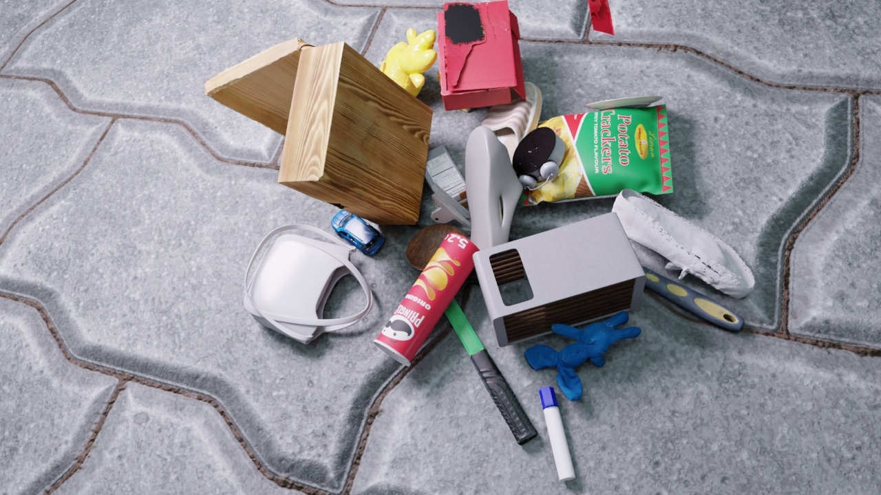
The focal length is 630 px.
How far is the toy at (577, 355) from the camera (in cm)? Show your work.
Edge pixels: (627, 312), (559, 386)
Real size ≈ 15.4 cm
Size in the image = √((627 - 559)² + (386 - 312)²) = 100 px
Distance from the camera = focal length · real size / size in the image = 630 · 15.4 / 100 = 97.0 cm
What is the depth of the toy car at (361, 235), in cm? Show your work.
Edge pixels: (334, 215), (380, 248)
Real size ≈ 10.7 cm
Size in the image = √((380 - 334)² + (248 - 215)²) = 57 px
Distance from the camera = focal length · real size / size in the image = 630 · 10.7 / 57 = 118.3 cm
